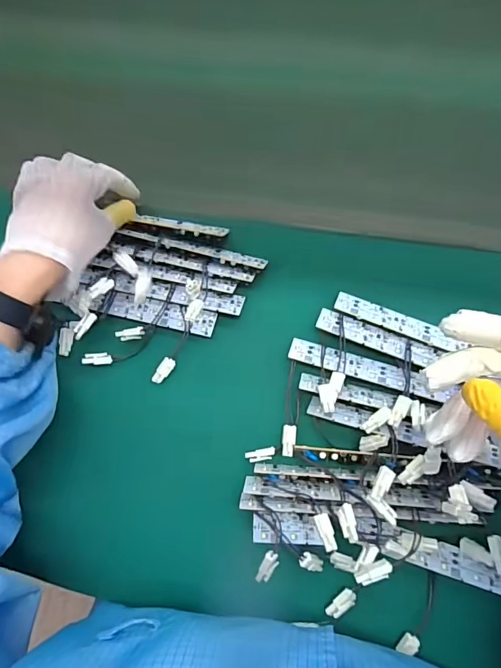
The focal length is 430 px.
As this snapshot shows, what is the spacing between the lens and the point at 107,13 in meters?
0.797

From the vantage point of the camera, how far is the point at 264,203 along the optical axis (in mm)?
539

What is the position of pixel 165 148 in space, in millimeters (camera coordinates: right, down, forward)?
(-100, -213, 503)

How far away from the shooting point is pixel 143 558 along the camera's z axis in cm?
36.8

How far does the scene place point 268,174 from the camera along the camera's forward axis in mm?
533

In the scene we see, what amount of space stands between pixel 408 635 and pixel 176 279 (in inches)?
13.95

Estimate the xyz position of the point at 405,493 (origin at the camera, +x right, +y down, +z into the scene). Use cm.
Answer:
(12.6, 13.1, 34.7)

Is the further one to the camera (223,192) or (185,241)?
(223,192)

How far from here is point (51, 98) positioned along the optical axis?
783 mm

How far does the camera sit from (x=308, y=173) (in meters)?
0.532

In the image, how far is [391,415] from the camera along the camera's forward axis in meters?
0.342

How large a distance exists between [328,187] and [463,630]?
466 mm

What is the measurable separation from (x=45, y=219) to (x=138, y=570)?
0.303 meters

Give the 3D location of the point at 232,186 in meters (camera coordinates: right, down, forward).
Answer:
(-0.023, -0.178, 0.532)

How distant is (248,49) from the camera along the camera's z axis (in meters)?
0.500

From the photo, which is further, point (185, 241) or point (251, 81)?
point (251, 81)

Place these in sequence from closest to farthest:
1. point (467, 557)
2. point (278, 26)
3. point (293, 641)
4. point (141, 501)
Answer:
point (293, 641), point (467, 557), point (141, 501), point (278, 26)

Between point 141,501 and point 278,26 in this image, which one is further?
point 278,26

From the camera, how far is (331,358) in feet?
1.244

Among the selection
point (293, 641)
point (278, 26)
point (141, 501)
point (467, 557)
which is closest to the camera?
point (293, 641)

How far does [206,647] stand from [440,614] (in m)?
0.199

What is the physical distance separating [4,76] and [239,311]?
0.641 metres

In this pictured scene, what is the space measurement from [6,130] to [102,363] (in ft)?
1.880
